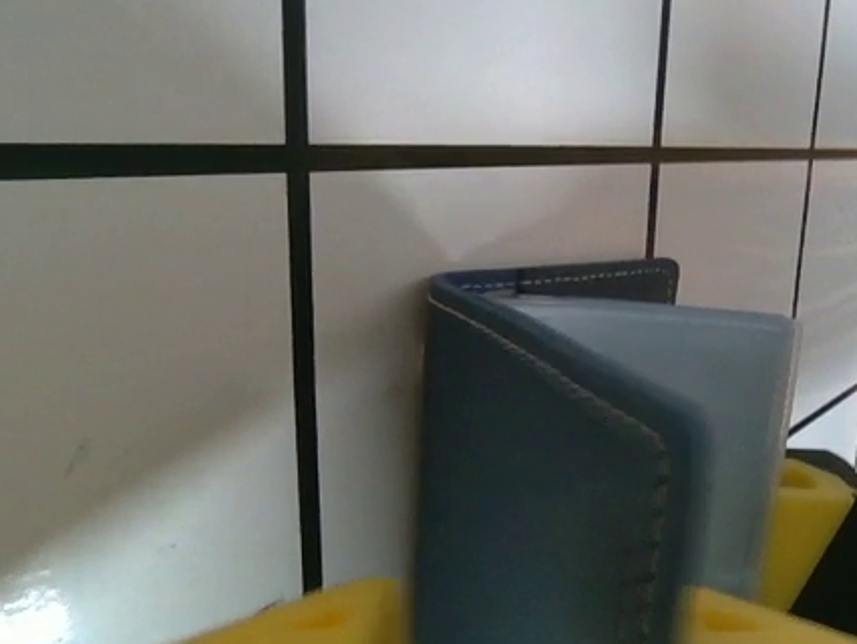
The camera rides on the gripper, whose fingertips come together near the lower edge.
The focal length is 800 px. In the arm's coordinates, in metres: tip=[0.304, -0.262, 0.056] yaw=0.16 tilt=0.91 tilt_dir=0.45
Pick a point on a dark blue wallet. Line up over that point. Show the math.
Dark blue wallet: at (532, 582)
Where the gripper would land: (281, 502)
Error right in the image ~ 0.006 m
Error up in the image ~ 0.000 m
Image right, in the arm's axes = (cos(yaw), sin(yaw)) = (cos(0.16), sin(0.16)) = (0.987, 0.159)
Image up, in the arm's axes = (-sin(yaw), cos(yaw)) = (-0.159, 0.987)
Move = error right * image right + error up * image up = 0.006 * (0.987, 0.159) + 0.000 * (-0.159, 0.987) = (0.006, 0.001) m
Target = tip + move = (0.304, -0.262) + (0.006, 0.001) = (0.310, -0.261) m
Distance to move = sqrt(0.006**2 + 0.001**2) = 0.006 m
Lined up to begin with (within 0.02 m)? 0.006 < 0.02, so yes
